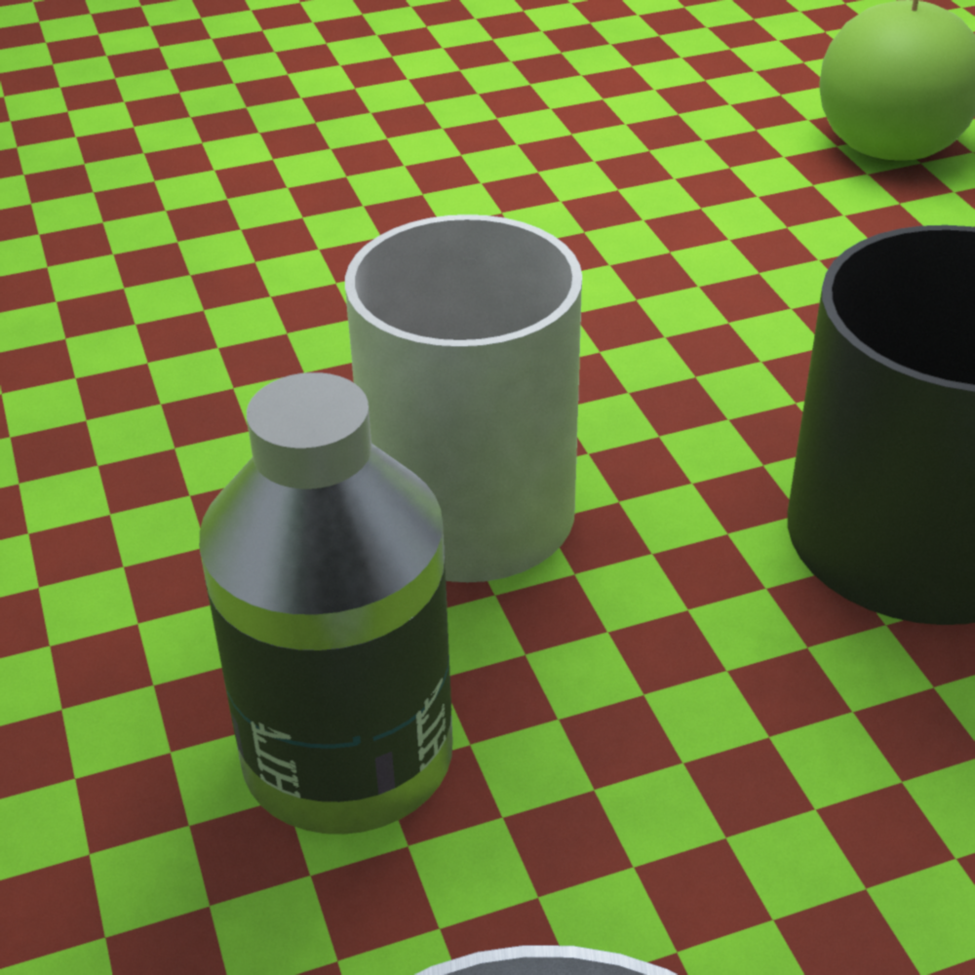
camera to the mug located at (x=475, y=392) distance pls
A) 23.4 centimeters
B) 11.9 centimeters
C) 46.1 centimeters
C)
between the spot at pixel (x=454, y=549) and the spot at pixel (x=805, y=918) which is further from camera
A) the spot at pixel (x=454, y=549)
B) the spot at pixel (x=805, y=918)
A)
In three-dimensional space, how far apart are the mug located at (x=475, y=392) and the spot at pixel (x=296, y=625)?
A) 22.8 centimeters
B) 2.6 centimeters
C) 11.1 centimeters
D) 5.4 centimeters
C)
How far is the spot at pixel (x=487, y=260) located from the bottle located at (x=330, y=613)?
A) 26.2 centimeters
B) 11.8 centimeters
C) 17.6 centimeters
C)
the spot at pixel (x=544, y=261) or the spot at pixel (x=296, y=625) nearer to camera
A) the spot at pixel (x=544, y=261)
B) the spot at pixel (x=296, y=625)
B)
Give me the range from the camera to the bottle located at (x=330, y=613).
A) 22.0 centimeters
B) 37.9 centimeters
B)
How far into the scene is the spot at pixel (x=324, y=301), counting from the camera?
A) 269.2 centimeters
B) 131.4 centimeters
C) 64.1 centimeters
C)
